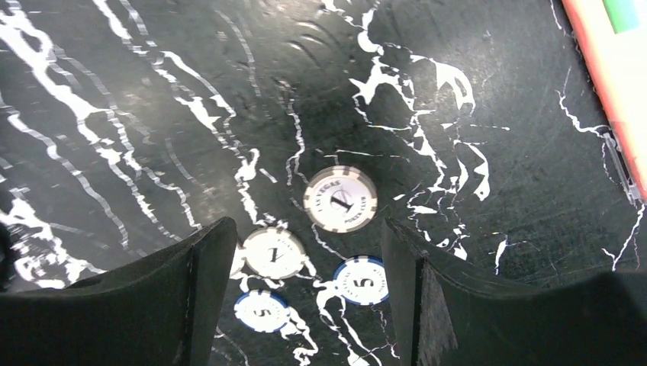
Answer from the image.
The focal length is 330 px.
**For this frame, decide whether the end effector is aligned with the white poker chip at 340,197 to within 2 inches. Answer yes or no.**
Yes

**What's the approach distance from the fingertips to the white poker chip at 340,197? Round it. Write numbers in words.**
One inch

